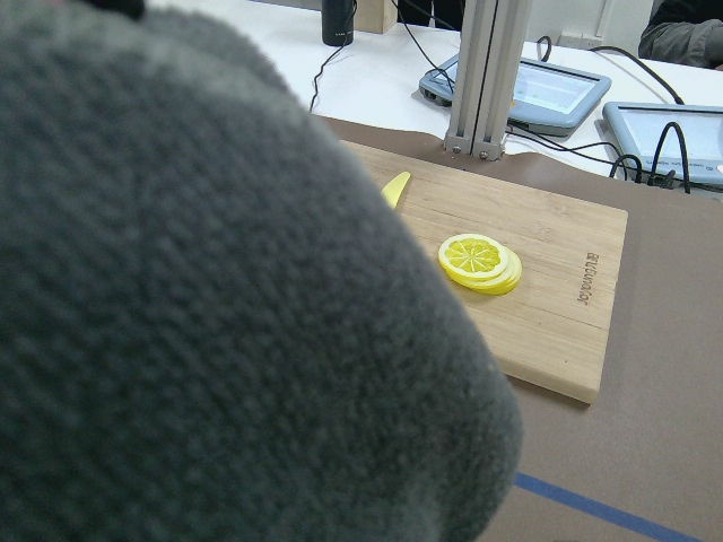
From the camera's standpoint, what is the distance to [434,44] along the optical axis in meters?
1.158

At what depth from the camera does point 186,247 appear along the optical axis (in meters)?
0.064

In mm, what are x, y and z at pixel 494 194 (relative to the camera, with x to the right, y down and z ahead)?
(137, -78, 546)

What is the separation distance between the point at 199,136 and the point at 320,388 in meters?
0.040

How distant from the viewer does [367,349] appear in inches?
3.23

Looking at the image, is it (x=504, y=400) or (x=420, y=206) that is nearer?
(x=504, y=400)

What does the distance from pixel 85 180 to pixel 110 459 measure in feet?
0.129

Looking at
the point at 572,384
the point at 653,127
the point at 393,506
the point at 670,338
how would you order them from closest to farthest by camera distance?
the point at 393,506
the point at 572,384
the point at 670,338
the point at 653,127

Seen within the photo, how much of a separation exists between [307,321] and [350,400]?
0.017 m

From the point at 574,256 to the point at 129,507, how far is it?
1.547ft

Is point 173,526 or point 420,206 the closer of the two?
point 173,526

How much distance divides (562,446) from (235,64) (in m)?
0.357

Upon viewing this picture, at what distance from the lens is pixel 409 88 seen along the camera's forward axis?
0.994 metres

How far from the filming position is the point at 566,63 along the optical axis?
1.070 metres

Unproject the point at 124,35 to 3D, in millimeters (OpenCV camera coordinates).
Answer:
(-28, -28, 62)

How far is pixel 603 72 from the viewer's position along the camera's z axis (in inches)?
40.90

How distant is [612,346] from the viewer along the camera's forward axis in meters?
0.421

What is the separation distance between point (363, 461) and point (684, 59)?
4.786ft

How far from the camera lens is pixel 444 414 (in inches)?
3.80

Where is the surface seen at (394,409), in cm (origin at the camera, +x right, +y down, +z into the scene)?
(0.5, 2.4, 8.9)

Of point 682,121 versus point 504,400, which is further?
point 682,121

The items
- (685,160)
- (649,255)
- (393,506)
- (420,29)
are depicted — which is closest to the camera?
(393,506)

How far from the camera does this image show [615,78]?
3.350 feet
